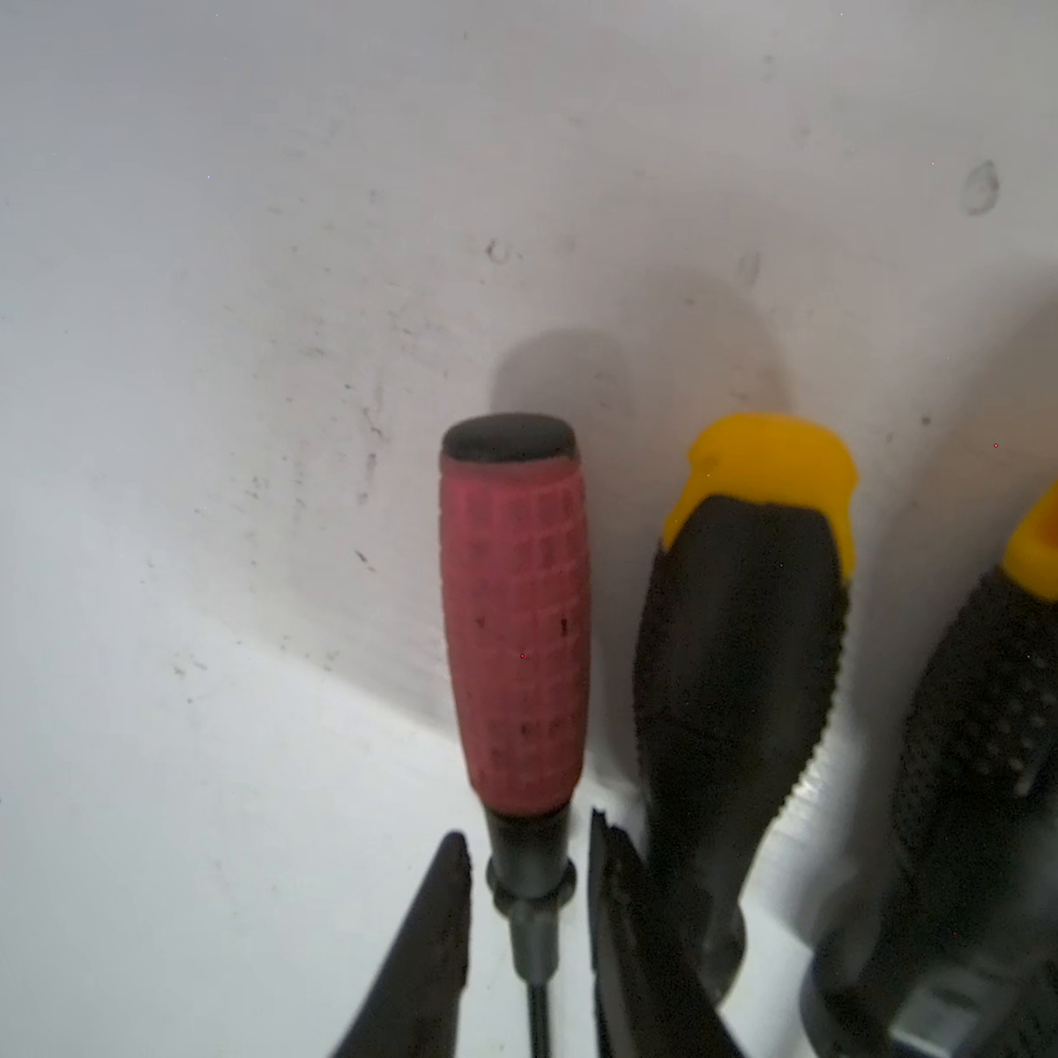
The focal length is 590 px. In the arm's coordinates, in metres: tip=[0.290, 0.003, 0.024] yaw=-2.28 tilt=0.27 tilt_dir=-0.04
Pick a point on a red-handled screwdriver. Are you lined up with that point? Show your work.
Red-handled screwdriver: pixel (516, 631)
Going straight down, the gripper lands at: (529, 854)
Offset right in the picture ≈ 0.000 m
Offset up in the picture ≈ 0.041 m
Picture right, in the arm's axes = (cos(yaw), sin(yaw)) = (cos(-2.28), sin(-2.28)) = (-0.651, -0.759)
Picture up, in the arm's axes = (-sin(yaw), cos(yaw)) = (0.759, -0.651)
Move = offset right * picture right + offset up * picture up = 0.000 * (-0.651, -0.759) + 0.041 * (0.759, -0.651) = (0.031, -0.027) m
Target = tip + move = (0.290, 0.003) + (0.031, -0.027) = (0.321, -0.024) m
Distance to move = sqrt(0.031^2 + (-0.027)^2) = 0.041 m
Lined up (within 0.02 m)? 0.041 >= 0.02, so no
